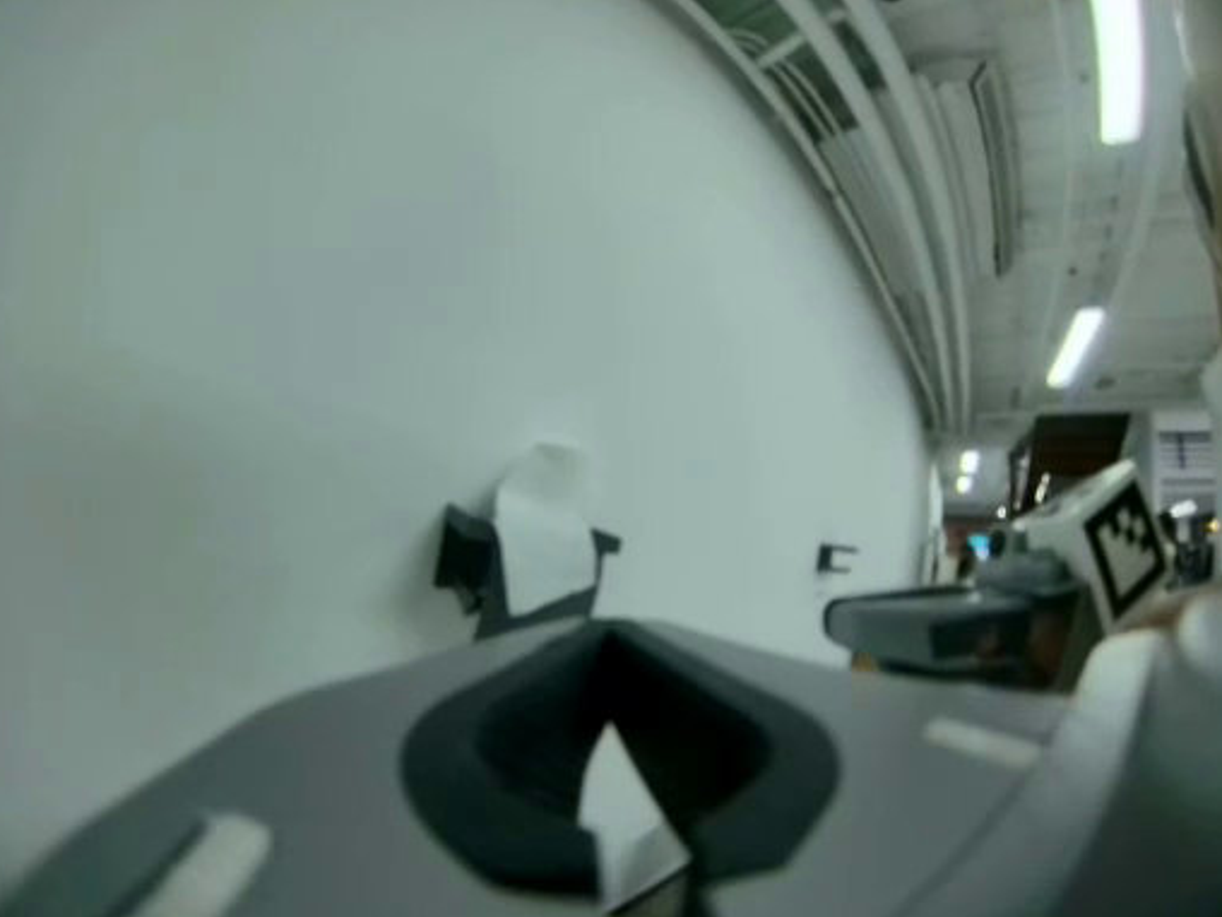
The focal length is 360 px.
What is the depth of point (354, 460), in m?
0.314
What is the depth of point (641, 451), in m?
0.551
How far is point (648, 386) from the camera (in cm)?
56.4
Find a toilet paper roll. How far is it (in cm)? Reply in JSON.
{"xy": [540, 501], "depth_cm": 36.5}
